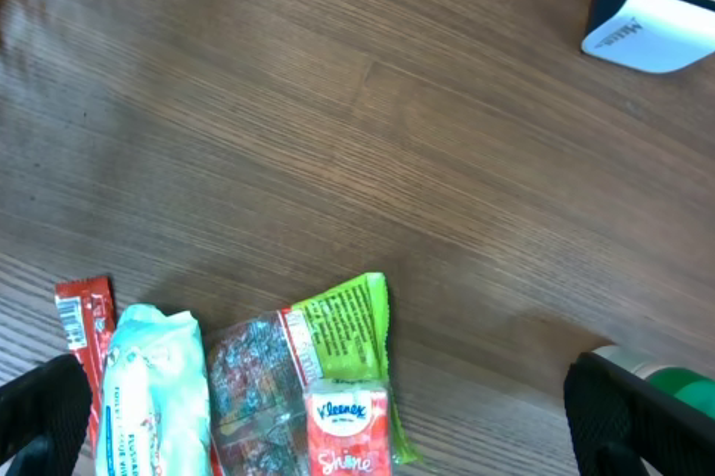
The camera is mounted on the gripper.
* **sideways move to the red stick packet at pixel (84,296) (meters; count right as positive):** -0.160
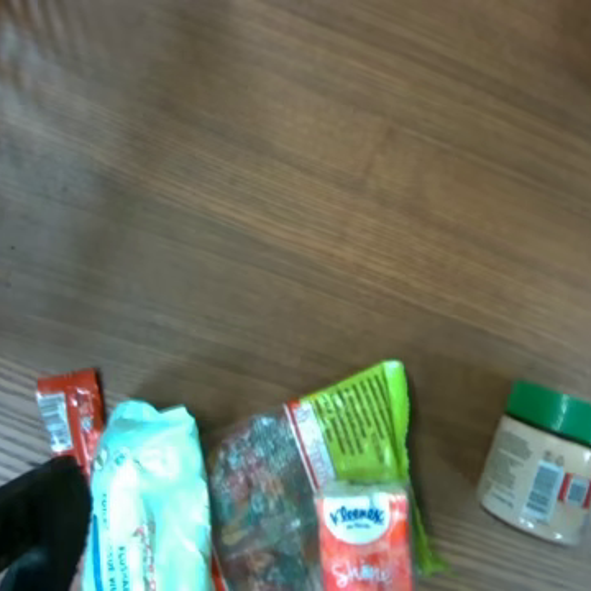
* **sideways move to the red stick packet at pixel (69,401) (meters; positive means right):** -0.166
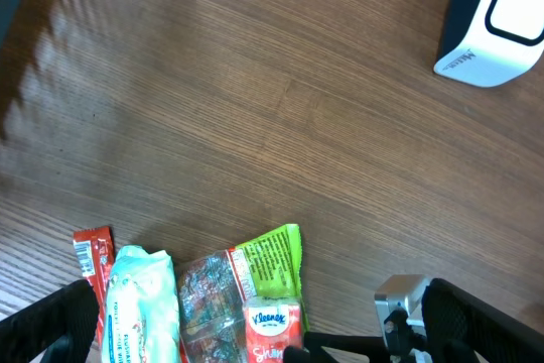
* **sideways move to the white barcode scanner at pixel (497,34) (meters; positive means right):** +0.234
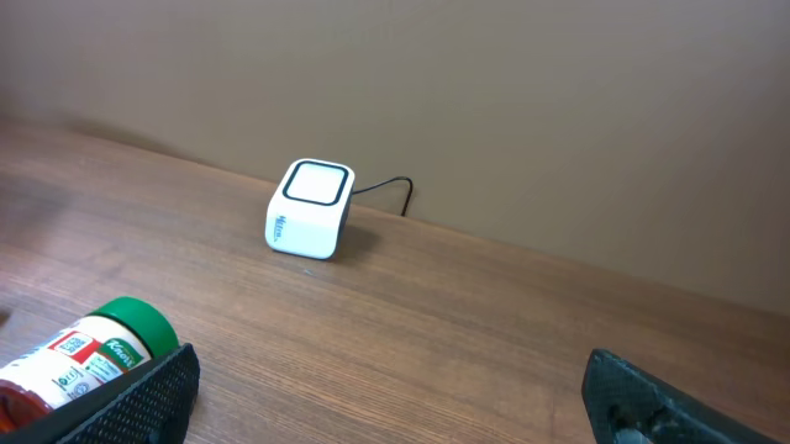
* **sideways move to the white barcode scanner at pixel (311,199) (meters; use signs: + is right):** -0.101
